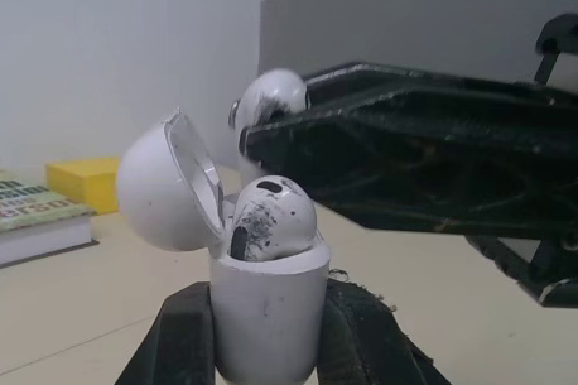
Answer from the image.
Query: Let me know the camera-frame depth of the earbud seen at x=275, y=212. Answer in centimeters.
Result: I'd say 7.6 cm.
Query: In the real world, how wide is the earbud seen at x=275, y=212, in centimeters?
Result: Approximately 1.3 cm.
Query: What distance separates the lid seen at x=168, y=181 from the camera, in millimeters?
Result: Somewhere near 70 mm.
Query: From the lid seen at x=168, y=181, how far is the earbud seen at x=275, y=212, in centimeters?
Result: I get 1.7 cm.
